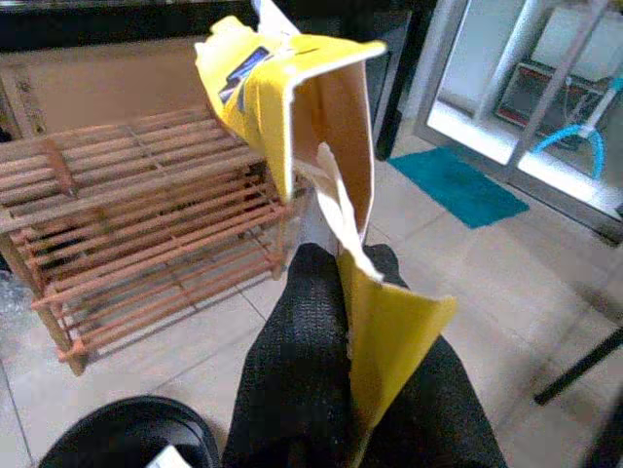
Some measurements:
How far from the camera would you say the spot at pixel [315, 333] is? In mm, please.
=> 64 mm, roughly.
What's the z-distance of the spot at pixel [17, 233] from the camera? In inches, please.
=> Its depth is about 27.4 in.
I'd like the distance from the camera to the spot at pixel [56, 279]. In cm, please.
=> Looks like 76.9 cm.
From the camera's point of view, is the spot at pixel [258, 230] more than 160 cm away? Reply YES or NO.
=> NO
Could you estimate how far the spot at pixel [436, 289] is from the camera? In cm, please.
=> Depth: 114.0 cm.
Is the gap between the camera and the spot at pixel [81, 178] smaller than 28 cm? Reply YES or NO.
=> NO
